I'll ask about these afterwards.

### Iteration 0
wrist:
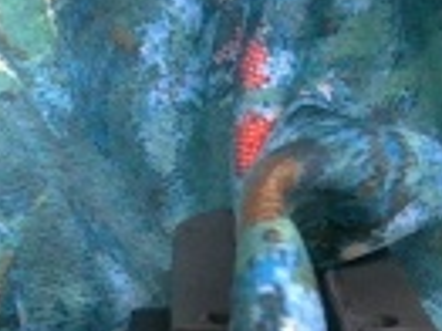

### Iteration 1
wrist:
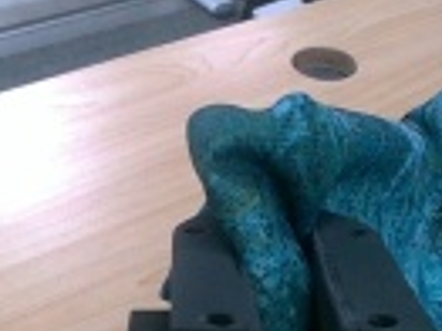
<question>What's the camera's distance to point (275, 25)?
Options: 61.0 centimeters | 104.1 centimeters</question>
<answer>61.0 centimeters</answer>
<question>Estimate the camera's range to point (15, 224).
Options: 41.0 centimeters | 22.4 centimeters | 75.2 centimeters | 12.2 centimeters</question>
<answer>41.0 centimeters</answer>
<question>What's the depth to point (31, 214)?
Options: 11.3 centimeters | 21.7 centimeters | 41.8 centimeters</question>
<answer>41.8 centimeters</answer>
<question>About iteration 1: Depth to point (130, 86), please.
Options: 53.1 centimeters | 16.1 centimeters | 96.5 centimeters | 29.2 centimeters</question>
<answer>53.1 centimeters</answer>
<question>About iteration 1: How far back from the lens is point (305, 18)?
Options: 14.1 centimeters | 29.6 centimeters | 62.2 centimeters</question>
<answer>62.2 centimeters</answer>
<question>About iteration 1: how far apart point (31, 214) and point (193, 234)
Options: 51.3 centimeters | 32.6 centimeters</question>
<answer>32.6 centimeters</answer>
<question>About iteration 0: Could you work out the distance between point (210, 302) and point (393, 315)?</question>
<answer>2.1 centimeters</answer>
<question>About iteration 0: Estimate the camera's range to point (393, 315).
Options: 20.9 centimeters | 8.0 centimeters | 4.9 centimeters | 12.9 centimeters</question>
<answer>8.0 centimeters</answer>
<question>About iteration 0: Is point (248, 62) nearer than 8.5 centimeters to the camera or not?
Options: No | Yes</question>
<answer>No</answer>
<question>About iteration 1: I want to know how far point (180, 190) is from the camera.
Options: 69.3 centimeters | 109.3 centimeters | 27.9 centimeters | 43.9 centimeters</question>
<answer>43.9 centimeters</answer>
